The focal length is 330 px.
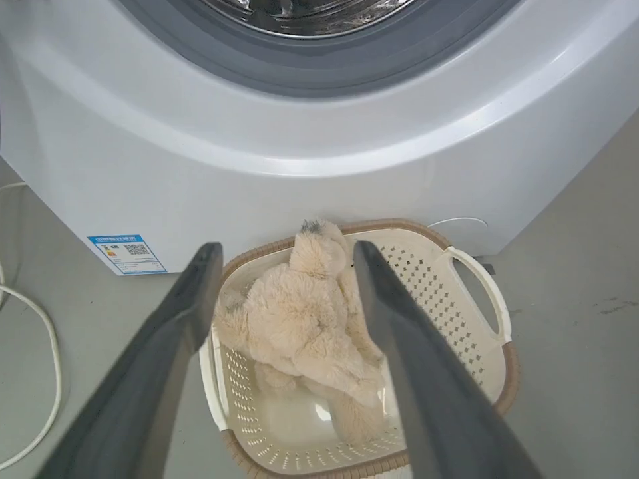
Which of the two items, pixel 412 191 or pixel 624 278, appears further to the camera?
pixel 624 278

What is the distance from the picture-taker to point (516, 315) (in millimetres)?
519

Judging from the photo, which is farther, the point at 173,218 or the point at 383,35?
the point at 173,218

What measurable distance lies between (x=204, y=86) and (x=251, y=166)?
87 mm

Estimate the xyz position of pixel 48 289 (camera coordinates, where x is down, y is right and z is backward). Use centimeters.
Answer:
(8.3, -45.0, -50.1)

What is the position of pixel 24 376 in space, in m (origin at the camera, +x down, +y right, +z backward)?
(0.197, -0.422, -0.428)

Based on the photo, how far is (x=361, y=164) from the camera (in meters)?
0.343

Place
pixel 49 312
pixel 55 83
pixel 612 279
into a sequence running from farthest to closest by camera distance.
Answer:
pixel 612 279
pixel 49 312
pixel 55 83

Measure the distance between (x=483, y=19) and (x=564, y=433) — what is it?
0.499 m

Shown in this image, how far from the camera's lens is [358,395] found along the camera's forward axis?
334 millimetres

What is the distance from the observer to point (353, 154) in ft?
1.119

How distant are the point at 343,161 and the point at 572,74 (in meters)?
0.207

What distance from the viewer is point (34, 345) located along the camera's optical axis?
45.2cm

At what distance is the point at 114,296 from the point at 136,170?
0.289m

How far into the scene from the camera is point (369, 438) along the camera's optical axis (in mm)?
384

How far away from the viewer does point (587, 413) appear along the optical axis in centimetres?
44.6

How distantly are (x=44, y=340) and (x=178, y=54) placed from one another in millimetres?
478

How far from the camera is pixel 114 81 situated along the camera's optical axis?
0.250 meters

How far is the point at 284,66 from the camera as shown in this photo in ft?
0.859

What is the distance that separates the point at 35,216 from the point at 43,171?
0.387 meters

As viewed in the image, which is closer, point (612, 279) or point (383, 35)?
point (383, 35)

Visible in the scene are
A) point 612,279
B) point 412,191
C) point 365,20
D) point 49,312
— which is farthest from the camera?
point 612,279

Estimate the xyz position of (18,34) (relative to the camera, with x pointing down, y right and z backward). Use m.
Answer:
(-0.147, -0.215, -0.204)
